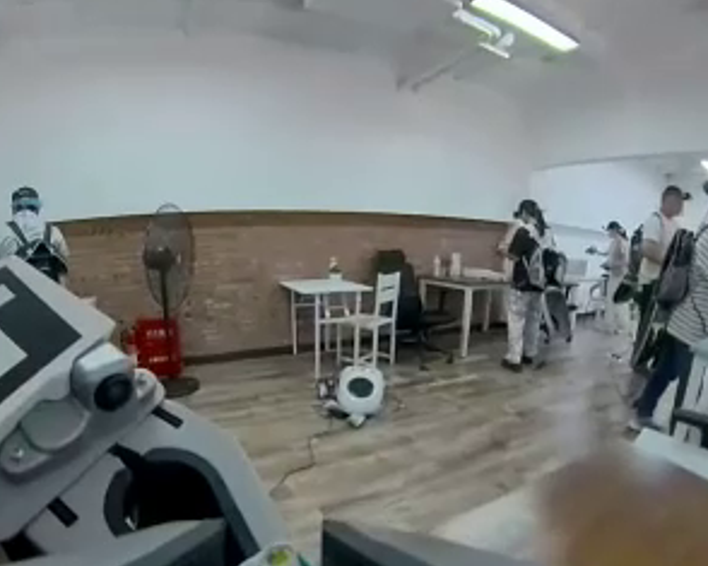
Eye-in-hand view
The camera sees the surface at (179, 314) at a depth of 300cm.
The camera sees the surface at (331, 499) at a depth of 146cm.
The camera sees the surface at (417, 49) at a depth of 365cm.
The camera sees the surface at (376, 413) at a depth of 236cm.
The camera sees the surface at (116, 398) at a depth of 13cm.
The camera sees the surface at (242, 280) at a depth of 326cm.
